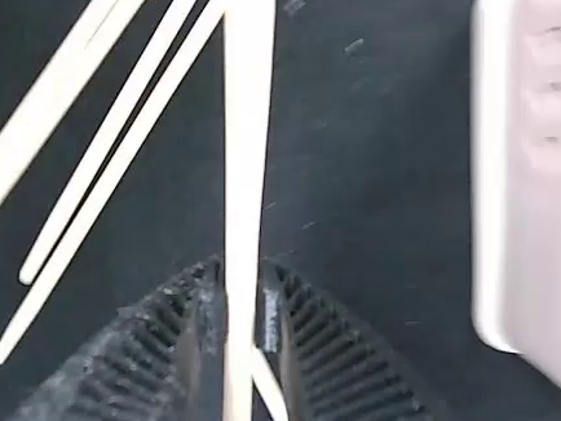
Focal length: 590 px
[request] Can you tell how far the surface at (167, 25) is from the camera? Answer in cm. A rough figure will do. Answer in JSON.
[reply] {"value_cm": 18}
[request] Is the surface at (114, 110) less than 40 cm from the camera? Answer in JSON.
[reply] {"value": true}
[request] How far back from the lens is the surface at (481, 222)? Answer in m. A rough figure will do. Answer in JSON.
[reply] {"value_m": 0.21}
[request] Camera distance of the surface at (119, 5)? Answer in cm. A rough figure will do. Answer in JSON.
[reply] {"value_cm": 18}
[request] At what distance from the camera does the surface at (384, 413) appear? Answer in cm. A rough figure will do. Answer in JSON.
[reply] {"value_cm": 9}
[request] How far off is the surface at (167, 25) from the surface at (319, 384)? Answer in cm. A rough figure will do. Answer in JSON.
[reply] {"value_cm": 13}
